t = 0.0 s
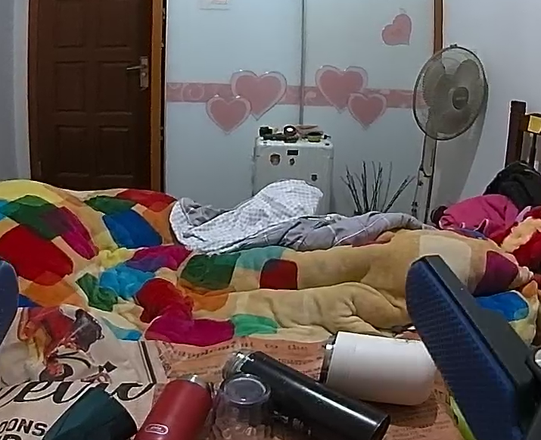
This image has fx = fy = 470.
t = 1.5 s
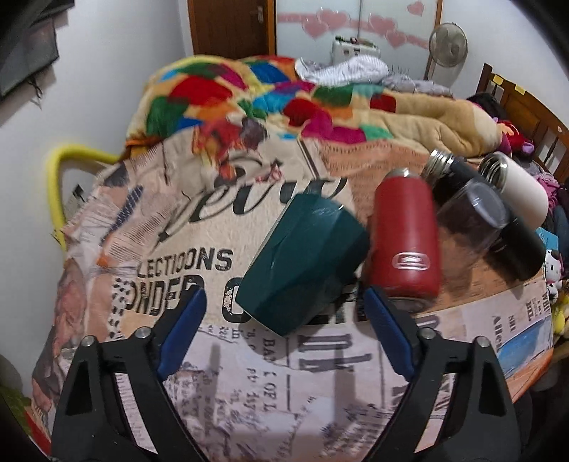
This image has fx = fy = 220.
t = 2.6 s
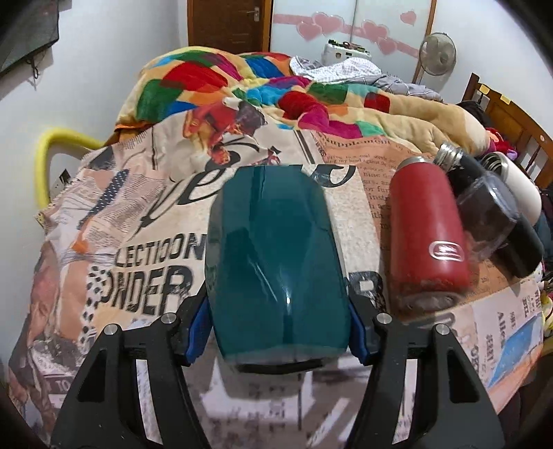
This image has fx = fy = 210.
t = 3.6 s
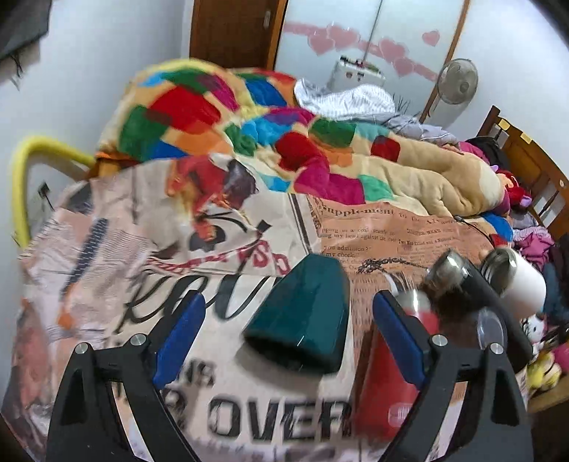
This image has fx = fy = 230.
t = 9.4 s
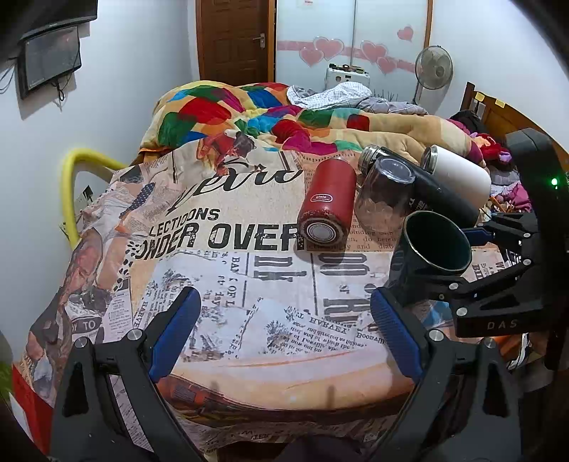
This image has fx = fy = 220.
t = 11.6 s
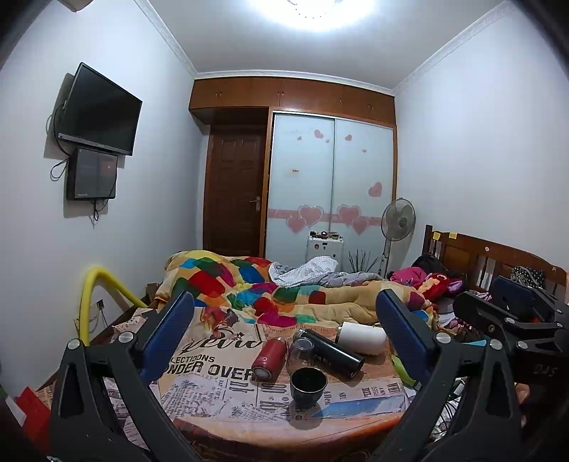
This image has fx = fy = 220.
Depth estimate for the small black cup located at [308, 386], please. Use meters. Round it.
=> 0.4
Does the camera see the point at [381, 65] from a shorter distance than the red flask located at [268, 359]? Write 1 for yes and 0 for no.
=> 0
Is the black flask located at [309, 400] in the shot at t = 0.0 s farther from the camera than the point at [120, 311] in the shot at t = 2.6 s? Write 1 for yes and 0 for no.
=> 1
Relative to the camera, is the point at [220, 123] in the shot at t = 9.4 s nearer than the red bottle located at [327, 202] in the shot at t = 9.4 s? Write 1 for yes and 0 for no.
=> 0
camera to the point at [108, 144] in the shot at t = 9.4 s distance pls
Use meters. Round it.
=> 1.0
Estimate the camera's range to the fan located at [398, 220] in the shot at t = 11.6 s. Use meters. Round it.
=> 1.9
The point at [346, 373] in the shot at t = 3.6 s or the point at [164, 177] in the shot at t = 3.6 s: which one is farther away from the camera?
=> point at [164, 177] in the shot at t = 3.6 s
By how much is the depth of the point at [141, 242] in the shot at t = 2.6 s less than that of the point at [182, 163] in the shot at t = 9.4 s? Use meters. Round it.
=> 0.4
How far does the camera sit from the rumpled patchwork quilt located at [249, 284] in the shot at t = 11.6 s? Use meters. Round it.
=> 1.2
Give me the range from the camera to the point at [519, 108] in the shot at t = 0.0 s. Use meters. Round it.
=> 1.7
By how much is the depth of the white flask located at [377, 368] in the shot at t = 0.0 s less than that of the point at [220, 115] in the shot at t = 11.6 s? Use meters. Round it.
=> 2.0
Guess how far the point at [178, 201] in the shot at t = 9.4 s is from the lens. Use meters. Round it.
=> 0.4
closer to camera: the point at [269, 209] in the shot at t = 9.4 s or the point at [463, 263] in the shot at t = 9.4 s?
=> point at [463, 263] in the shot at t = 9.4 s
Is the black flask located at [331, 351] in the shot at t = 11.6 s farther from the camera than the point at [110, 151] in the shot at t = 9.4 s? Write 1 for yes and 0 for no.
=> 0
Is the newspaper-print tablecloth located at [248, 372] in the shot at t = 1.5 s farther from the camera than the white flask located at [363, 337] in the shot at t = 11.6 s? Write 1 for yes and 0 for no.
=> 0
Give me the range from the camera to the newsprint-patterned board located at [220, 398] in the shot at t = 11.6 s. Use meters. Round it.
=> 0.4
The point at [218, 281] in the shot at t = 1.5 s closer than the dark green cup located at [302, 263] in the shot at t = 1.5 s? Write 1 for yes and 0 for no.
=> 0
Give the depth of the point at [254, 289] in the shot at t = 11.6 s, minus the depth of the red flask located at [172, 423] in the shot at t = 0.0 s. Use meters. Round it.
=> 0.7
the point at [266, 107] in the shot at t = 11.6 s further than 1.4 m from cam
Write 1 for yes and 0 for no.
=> 1
